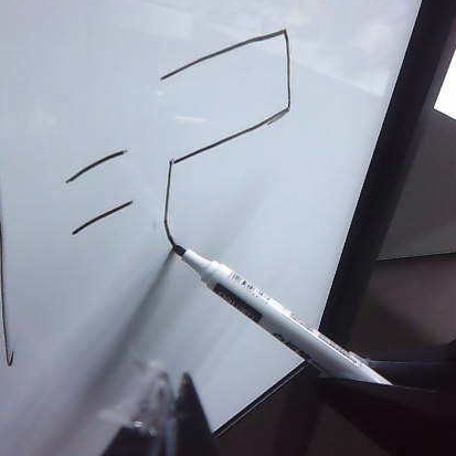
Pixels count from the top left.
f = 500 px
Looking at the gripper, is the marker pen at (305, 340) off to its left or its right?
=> right
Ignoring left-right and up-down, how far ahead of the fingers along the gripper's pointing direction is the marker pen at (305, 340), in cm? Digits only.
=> 12.0
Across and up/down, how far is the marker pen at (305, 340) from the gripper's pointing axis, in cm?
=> 5.1 to the right / 10.8 down
